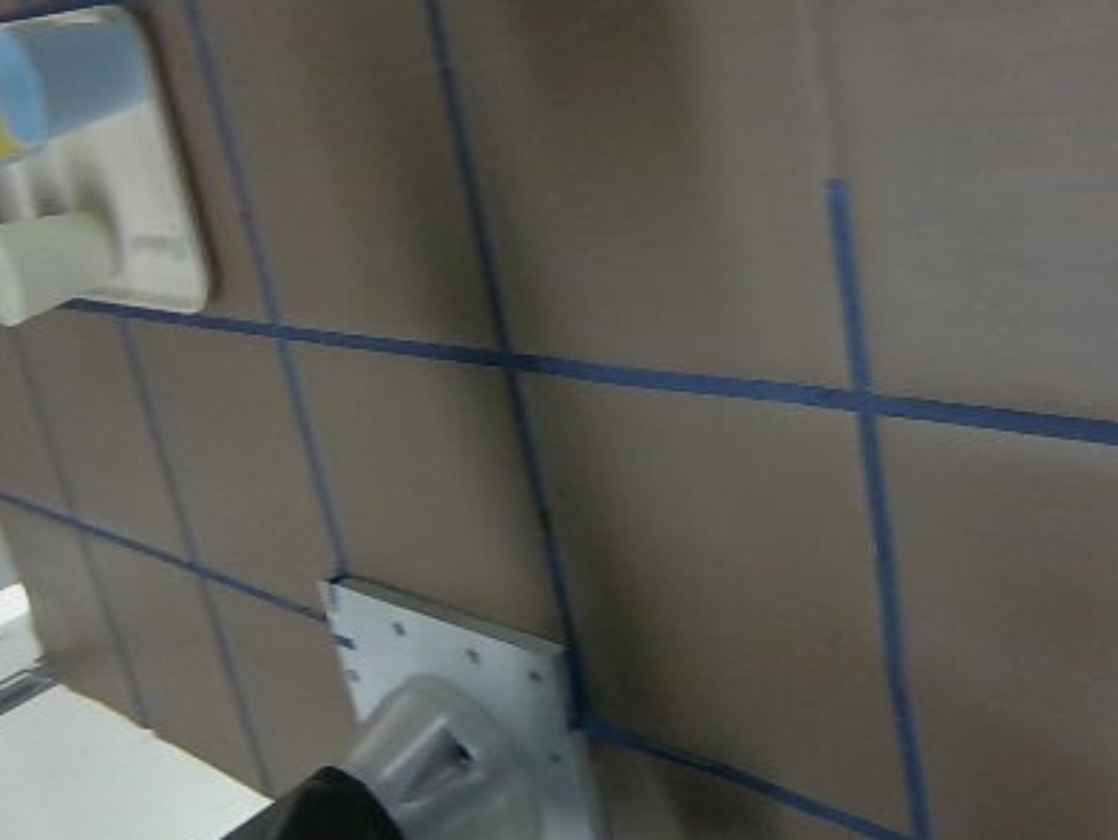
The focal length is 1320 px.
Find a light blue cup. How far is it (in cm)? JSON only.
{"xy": [58, 75], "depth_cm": 83.9}
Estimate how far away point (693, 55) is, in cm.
58.0
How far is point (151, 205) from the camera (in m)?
0.957
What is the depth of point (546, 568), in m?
0.797
